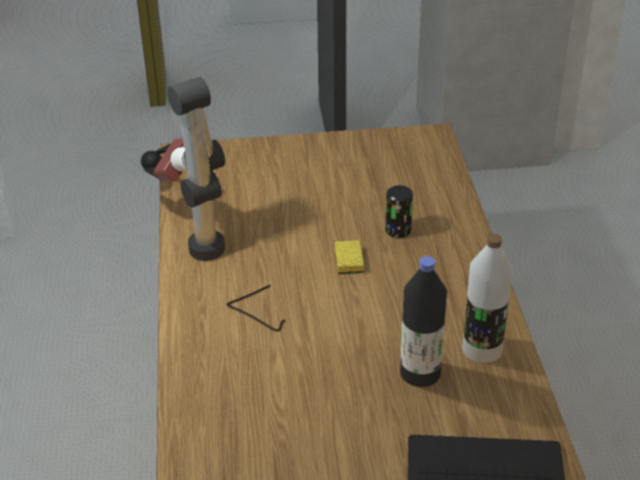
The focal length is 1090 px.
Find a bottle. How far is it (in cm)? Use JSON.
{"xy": [423, 326], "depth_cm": 221.1}
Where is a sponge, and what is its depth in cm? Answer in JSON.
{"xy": [349, 257], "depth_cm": 262.3}
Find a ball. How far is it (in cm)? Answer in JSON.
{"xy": [150, 159], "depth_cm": 278.9}
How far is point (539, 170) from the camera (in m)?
4.103
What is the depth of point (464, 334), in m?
2.375
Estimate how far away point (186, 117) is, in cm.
244.0
